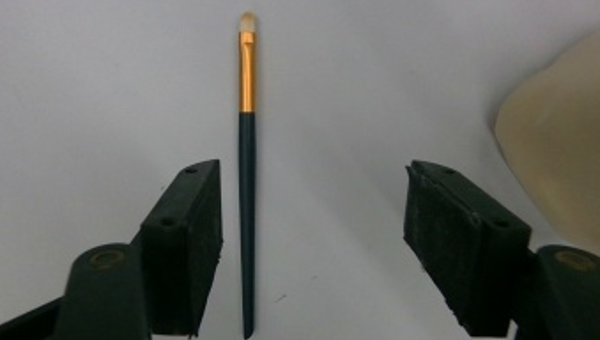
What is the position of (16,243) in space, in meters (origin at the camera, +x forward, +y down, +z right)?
(0.178, 0.035, -0.137)

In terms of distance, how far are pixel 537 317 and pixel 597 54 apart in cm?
13.0

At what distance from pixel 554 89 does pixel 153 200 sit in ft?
0.572

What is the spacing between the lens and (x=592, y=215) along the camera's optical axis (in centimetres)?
13.6

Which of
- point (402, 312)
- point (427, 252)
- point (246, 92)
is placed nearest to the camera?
point (427, 252)

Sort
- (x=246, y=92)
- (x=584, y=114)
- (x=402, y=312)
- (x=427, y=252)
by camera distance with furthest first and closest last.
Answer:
1. (x=402, y=312)
2. (x=246, y=92)
3. (x=584, y=114)
4. (x=427, y=252)

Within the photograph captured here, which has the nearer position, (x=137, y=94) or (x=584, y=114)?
(x=584, y=114)

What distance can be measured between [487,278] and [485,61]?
132 millimetres

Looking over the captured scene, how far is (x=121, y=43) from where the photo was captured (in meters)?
0.169

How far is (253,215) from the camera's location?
0.590ft

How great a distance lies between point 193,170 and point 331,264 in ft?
0.357

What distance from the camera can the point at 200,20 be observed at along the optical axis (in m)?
0.169

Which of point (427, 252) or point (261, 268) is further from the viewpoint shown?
point (261, 268)

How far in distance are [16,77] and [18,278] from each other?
9.7 cm

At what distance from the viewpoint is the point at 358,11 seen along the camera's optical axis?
0.563ft

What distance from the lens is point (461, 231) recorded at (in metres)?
0.081

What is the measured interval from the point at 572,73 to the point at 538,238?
7.9 cm

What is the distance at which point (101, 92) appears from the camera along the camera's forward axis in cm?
17.1

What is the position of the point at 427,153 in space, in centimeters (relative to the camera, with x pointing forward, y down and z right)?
(18.1, -0.8, 5.9)

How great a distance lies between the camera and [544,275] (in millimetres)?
68

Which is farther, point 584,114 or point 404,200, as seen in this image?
point 404,200

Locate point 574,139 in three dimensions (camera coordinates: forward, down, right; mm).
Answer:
(127, -10, 88)

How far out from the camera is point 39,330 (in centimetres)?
6.0
